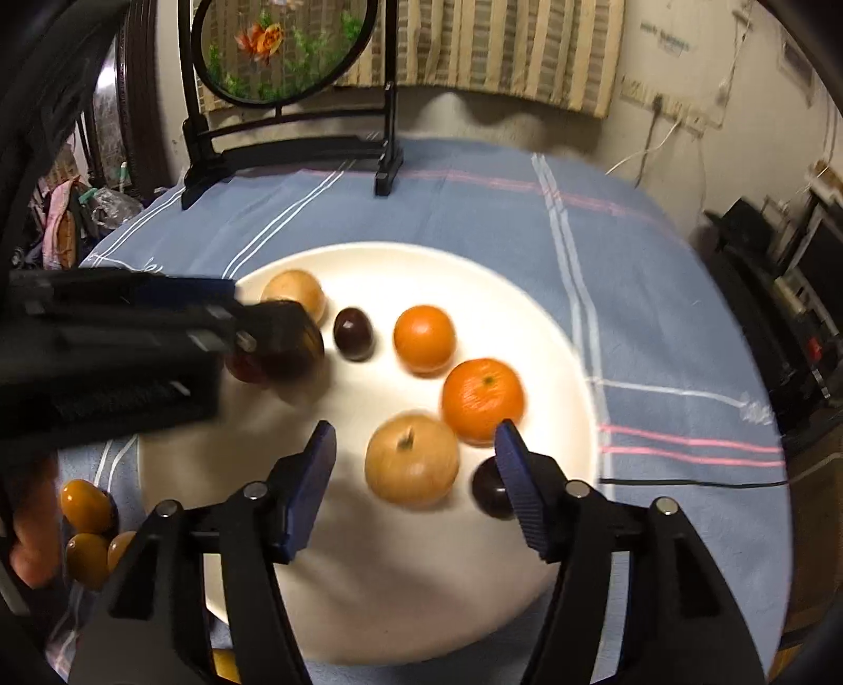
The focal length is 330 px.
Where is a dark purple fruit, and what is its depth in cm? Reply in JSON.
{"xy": [352, 326], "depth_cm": 18.7}
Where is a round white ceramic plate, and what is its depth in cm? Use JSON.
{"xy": [388, 584], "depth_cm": 11.9}
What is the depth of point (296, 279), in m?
0.199
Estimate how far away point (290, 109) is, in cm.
86.6
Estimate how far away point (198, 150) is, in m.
0.379
